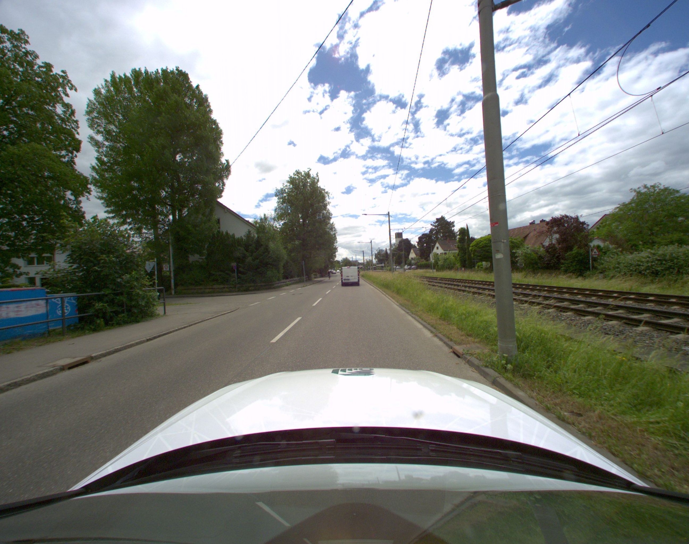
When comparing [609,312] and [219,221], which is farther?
[219,221]

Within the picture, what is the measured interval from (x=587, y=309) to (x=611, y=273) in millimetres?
16983

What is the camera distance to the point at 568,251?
24648mm

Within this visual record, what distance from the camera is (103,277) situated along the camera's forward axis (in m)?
8.60

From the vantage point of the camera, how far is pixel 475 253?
40.8 metres

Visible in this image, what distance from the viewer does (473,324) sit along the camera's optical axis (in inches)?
230

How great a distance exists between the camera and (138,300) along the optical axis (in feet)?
30.8

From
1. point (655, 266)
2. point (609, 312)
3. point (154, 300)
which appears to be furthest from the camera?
point (655, 266)

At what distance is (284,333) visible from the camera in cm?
630

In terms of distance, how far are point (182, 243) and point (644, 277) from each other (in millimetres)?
38194

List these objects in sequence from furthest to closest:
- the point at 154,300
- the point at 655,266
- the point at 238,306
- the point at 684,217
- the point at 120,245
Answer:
the point at 684,217
the point at 655,266
the point at 238,306
the point at 154,300
the point at 120,245

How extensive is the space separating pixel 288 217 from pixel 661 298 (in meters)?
36.3

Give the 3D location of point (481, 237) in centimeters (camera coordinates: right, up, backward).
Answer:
(2070, 503, -4032)

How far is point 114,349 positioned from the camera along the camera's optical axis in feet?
19.5

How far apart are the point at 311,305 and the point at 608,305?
1067 centimetres

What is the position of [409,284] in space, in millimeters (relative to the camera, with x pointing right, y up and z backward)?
(3525, -809, -15202)

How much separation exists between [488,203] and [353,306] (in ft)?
24.8

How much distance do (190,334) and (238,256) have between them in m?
21.2

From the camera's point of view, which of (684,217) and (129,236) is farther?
(684,217)

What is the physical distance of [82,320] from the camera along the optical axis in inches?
327

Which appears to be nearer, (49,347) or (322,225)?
(49,347)

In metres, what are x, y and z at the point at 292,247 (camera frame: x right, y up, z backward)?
(-8.99, 3.57, -40.77)

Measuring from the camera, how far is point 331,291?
61.1 feet
